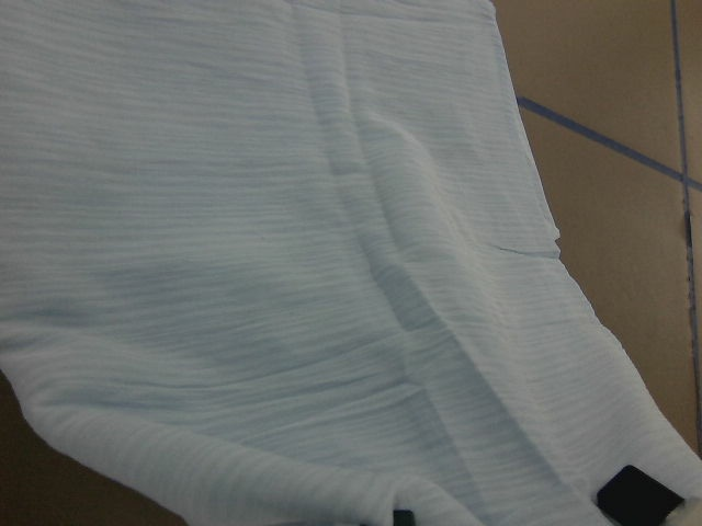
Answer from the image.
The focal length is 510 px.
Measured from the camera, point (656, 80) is 55.3 cm away.
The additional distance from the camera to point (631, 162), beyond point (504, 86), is 8.7 cm.
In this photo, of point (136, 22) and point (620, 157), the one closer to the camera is point (136, 22).
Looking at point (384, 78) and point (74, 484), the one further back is point (384, 78).
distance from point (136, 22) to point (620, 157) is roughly 43.4 cm
